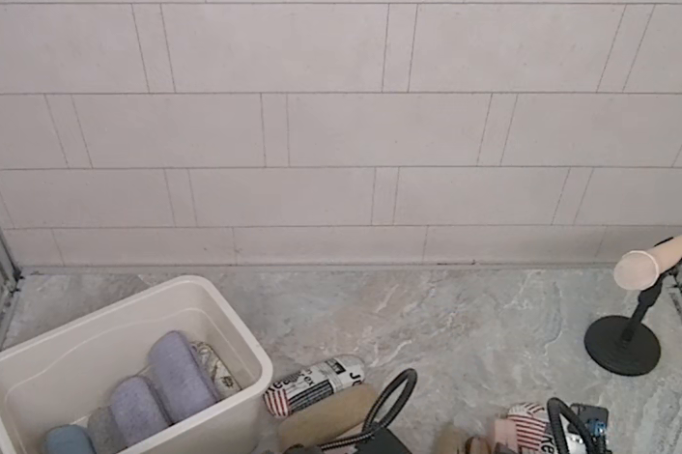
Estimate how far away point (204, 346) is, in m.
1.035
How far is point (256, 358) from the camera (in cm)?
89.3
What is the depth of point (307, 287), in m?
1.203
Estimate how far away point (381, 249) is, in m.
1.244
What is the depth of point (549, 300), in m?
1.187
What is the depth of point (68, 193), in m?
1.140
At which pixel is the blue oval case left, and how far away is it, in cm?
(69, 446), 96.1 cm
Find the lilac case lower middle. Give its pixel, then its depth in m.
(139, 413), 0.944 m
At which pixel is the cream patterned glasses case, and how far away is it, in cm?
(219, 380), 99.1 cm
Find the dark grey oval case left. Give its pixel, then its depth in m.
(105, 434), 0.975 m
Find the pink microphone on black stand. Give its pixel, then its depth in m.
(629, 347), 1.102 m
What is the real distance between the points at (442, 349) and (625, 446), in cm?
29.7
